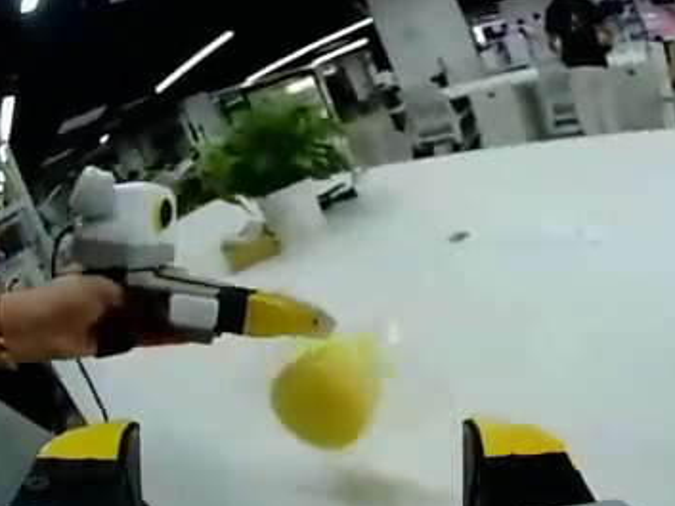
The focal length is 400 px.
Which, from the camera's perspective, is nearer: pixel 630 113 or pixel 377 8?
pixel 630 113

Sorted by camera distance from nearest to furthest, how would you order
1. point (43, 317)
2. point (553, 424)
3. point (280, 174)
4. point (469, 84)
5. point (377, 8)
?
point (43, 317) → point (553, 424) → point (280, 174) → point (469, 84) → point (377, 8)

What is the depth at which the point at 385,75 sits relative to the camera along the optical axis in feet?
17.066

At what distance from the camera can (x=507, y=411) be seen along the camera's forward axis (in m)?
0.316

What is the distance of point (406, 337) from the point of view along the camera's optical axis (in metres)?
0.477

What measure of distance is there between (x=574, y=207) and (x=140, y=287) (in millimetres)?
657

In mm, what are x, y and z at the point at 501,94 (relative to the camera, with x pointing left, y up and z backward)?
(-1331, 1248, -2866)

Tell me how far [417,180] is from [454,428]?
2.766 feet

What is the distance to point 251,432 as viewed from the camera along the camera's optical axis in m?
0.403

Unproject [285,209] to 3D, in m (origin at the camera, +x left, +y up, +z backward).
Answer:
(0.119, 0.102, -0.929)

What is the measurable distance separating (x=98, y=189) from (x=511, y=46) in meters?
5.896

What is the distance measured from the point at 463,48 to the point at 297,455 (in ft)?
18.956

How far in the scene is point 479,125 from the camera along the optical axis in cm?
308.5

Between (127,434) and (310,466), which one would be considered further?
(310,466)

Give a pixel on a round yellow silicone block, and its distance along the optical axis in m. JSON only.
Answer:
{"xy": [326, 390], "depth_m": 0.272}

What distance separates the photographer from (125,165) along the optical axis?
516.6cm

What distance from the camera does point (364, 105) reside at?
529.4cm

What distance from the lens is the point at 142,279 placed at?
250mm
